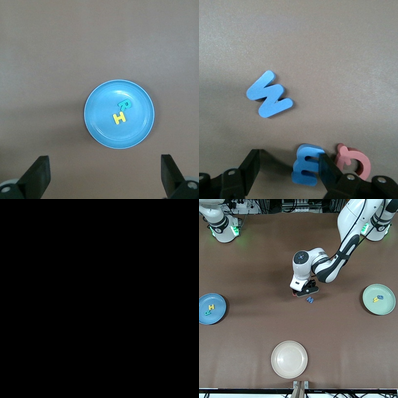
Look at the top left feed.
(1) Left or right of the gripper: the blue plate at (119, 114)?
Solution: Right.
(2) Robot, how far forward along the gripper's axis is the blue plate at (119, 114) from your fingertips?
Solution: ~380 mm.
